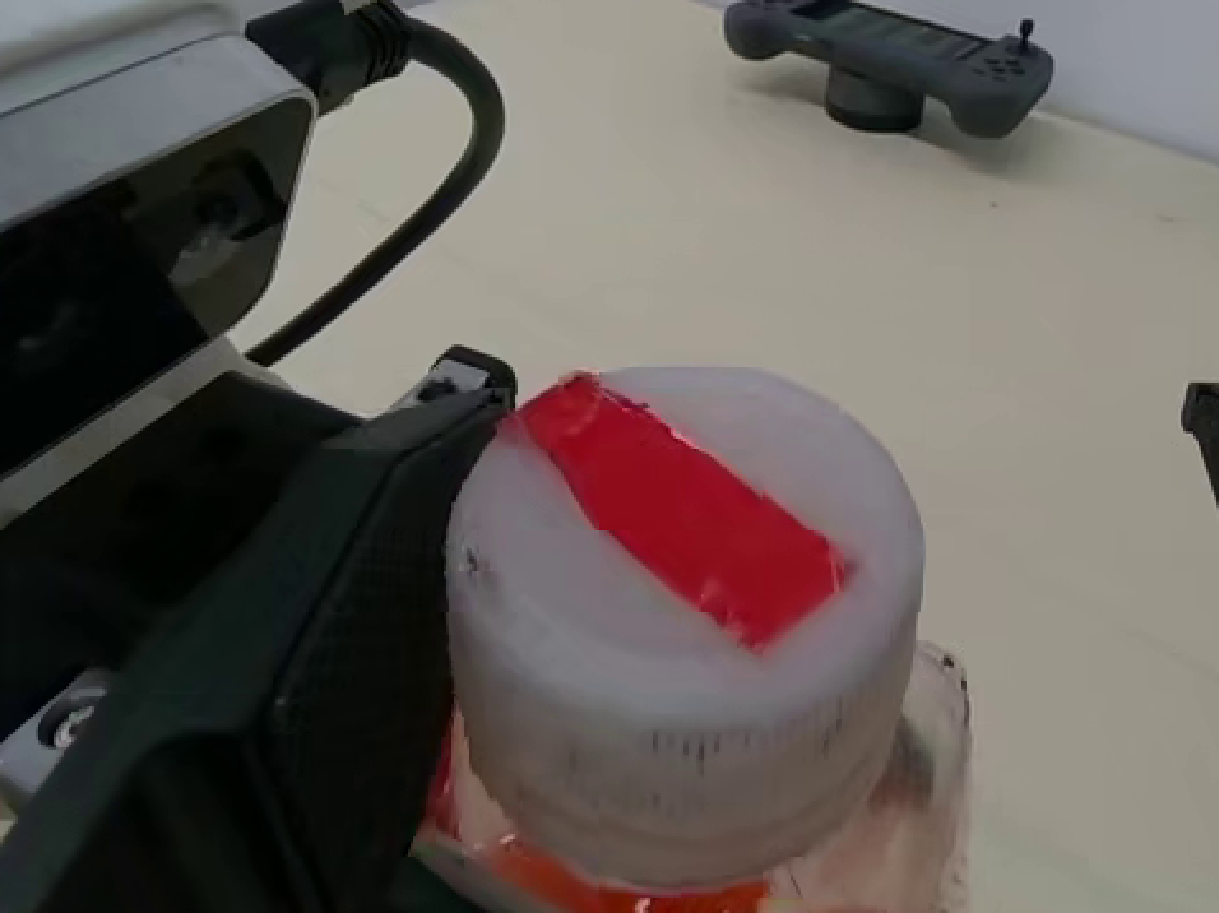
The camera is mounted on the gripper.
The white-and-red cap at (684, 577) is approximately 4 centimeters in width.
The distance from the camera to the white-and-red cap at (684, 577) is 8 centimeters.
